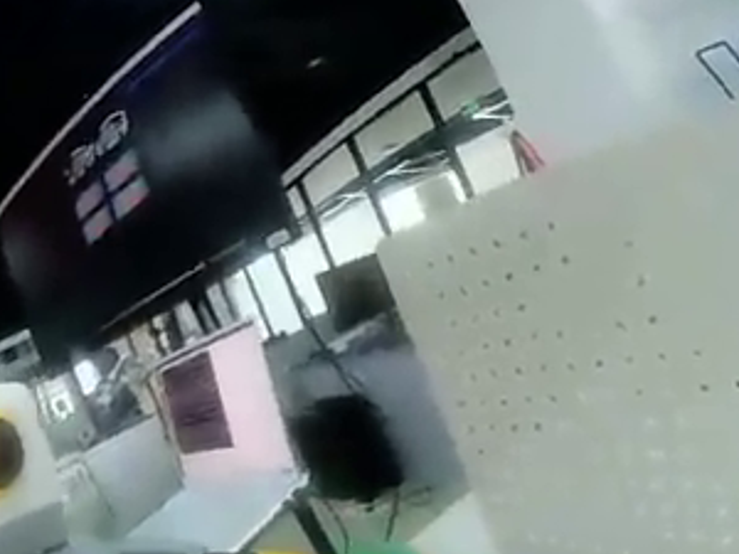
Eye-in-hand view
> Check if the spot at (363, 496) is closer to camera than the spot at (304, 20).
Yes.
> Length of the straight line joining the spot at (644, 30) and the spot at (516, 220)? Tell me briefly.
About 269 cm.
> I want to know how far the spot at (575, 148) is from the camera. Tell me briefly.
Roughly 260 cm from the viewpoint.
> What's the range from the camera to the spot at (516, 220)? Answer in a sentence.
The spot at (516, 220) sits about 37 cm away.
